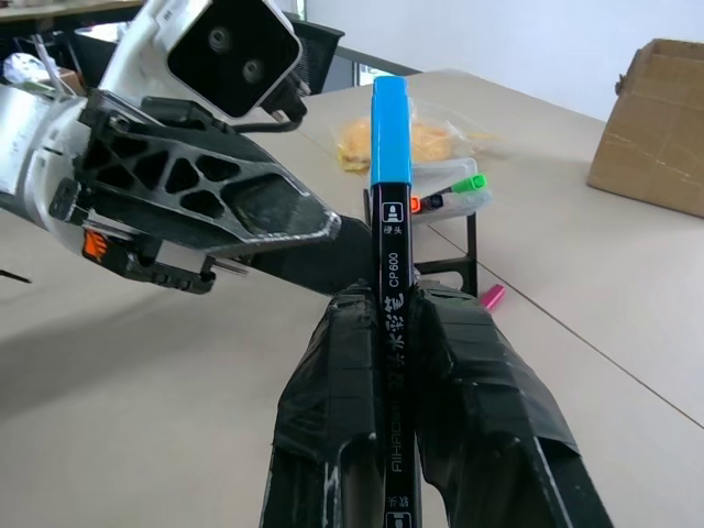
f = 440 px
(1) What depth does the camera see the point at x=362, y=314 at? Roughly is fine.
Solution: 79 mm.
(2) For the log: distance between the point at x=662, y=204 and the blue-capped pen seen at x=393, y=287? Roughly is fine.
Solution: Roughly 439 mm.
(3) Compute the depth of the point at x=662, y=204 in camera coordinates. Roughly is fine.
Solution: Roughly 411 mm from the viewpoint.
(4) Tell me how far it is between the point at x=63, y=156 and the point at x=696, y=136. Roughly is fine.
Solution: Around 462 mm, point to point.
(5) Next: the point at x=63, y=156 or the blue-capped pen seen at x=393, y=287, which is closer to the camera?
Solution: That would be the blue-capped pen seen at x=393, y=287.
(6) Please tell me the depth of the point at x=176, y=432 as seen from the camera. Roughly is fine.
Solution: Roughly 243 mm.
